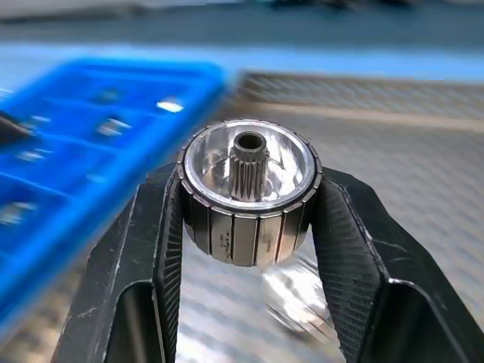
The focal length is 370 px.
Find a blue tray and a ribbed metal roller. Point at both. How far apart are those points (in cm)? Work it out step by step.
Blue tray: at (26, 207), depth ~ 27.9 cm
Ribbed metal roller: at (249, 172), depth ~ 8.4 cm
Offset across the image ~ 15.0 cm
Depth offset = 27.9 - 8.4 = 19.5 cm
Distance = sqrt(offset across the image**2 + depth offset**2) = sqrt(15.0**2 + 19.5**2) = 24.6 cm
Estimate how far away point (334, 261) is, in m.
0.075
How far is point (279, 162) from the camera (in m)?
0.091
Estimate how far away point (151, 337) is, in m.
0.061
